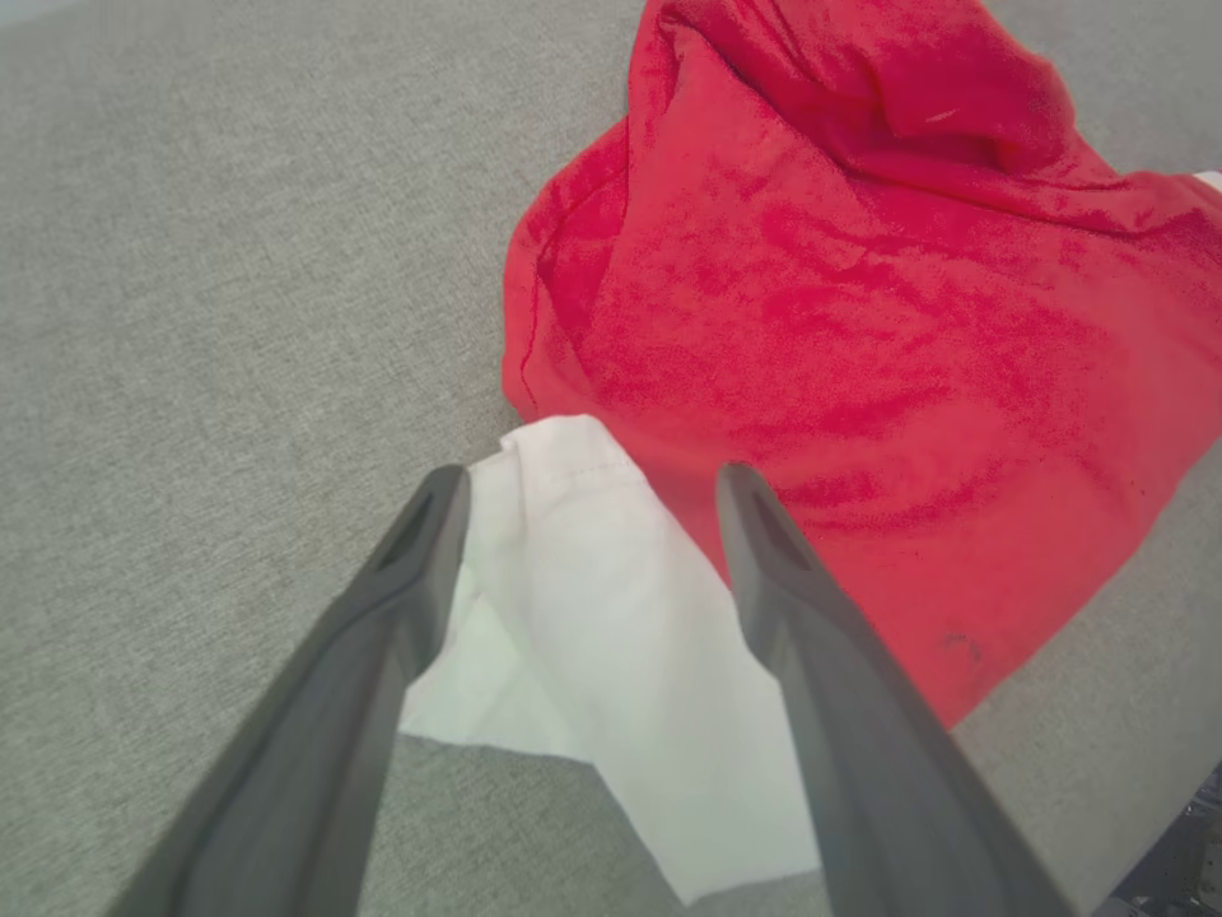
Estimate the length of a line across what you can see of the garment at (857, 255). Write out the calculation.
Real span ≈ 23.1 cm
Endpoints: (628, 99), (1182, 477)
Span in pixels = √((1182 − 628)² + (477 − 99)²) = 671 px
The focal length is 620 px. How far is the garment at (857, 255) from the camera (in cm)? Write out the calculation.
Distance from the camera = focal length × real span / span in pixels = 620 × 23.1 / 671 = 21.3 cm
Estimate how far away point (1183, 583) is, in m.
0.209
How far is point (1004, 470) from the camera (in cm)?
19.3
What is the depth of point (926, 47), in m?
0.178
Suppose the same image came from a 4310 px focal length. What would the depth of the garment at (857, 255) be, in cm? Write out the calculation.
Distance from the camera = focal length × real span / span in pixels = 4310 × 23.1 / 671 = 148.4 cm
